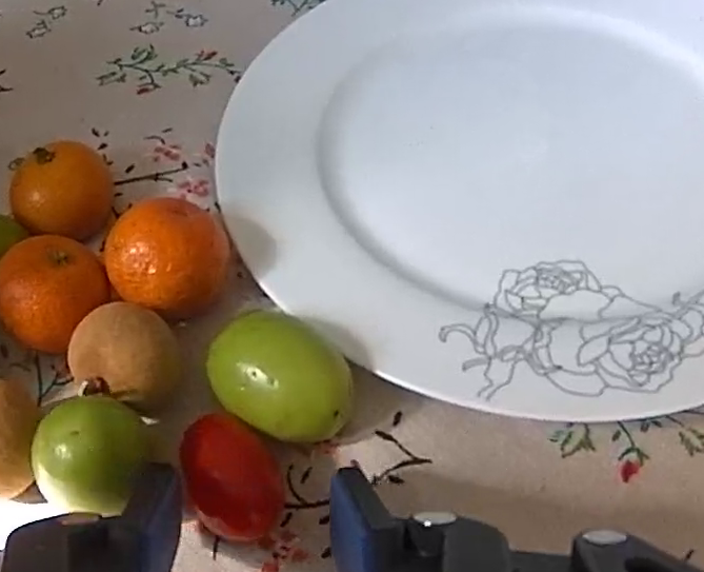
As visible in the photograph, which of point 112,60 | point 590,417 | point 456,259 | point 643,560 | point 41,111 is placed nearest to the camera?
point 643,560

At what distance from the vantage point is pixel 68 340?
0.189 m

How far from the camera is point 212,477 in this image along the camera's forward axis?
0.160 metres

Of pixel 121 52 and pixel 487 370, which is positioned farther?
pixel 121 52

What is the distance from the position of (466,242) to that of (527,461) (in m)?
0.065

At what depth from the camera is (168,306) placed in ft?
0.633

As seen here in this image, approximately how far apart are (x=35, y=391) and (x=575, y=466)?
14.0cm

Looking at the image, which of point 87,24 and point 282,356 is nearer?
point 282,356

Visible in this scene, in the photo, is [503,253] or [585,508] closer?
[585,508]

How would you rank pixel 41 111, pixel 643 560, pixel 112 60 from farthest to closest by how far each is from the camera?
1. pixel 112 60
2. pixel 41 111
3. pixel 643 560

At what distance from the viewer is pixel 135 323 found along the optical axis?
0.178 m

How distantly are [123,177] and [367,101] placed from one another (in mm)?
86

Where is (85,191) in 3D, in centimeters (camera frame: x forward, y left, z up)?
(21.5, 7.6, 2.8)

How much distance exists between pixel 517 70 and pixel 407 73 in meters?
0.040

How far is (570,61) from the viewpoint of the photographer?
0.894 feet

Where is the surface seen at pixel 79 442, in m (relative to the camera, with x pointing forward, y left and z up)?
(0.148, 0.054, -0.032)

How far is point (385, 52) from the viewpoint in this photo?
0.908 feet

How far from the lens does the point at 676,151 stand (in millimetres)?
235

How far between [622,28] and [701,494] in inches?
6.95

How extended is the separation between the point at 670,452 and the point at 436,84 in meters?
0.146

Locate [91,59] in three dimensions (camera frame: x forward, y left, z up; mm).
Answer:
(287, 101, 90)

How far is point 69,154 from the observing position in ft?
0.709

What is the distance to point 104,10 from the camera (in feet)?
1.015
